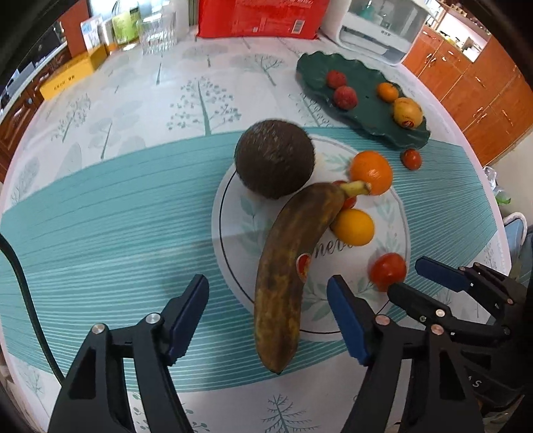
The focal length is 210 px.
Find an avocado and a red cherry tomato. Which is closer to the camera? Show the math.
Avocado: pixel (274, 152), depth ≈ 12.7 cm
Red cherry tomato: pixel (411, 158), depth ≈ 20.4 cm
Comparison: 12.7 < 20.4
Closer to the camera: avocado
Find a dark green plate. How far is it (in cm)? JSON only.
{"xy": [372, 113], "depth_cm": 23.9}
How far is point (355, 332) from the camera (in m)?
0.072
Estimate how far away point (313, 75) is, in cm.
24.1
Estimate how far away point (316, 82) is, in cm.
23.3
